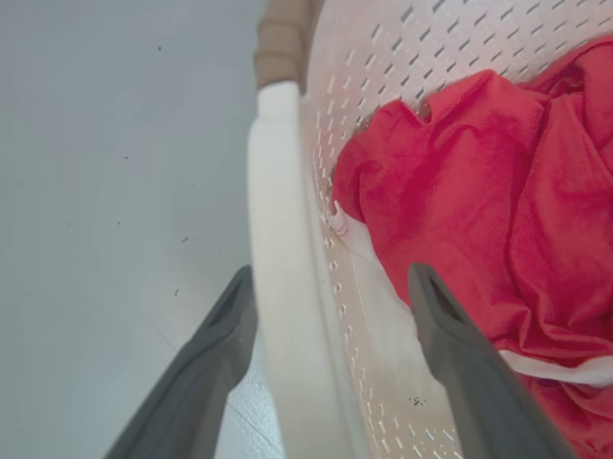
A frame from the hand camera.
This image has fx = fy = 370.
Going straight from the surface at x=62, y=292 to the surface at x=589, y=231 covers 279 mm.
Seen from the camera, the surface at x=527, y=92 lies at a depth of 174 mm.
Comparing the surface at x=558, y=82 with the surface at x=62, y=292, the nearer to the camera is the surface at x=558, y=82.
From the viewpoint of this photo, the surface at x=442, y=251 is 187 mm away.
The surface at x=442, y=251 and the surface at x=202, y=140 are 150 mm apart.
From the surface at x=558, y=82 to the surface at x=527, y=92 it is 20 mm.
